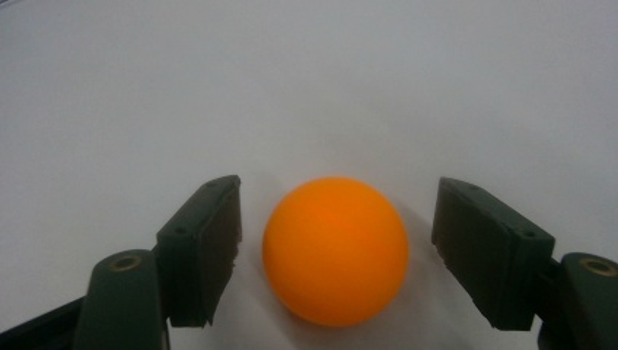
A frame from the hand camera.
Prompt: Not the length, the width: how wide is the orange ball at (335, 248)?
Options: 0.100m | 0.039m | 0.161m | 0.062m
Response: 0.039m

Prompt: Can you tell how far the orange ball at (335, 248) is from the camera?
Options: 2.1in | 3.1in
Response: 3.1in

